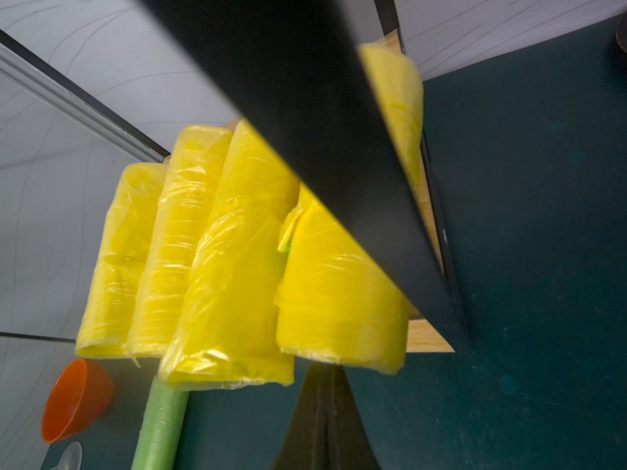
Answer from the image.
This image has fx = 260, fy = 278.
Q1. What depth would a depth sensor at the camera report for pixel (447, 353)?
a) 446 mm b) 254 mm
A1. b

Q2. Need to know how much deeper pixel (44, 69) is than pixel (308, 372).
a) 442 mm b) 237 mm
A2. a

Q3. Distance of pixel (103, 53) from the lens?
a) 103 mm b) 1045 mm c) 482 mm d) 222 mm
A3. c

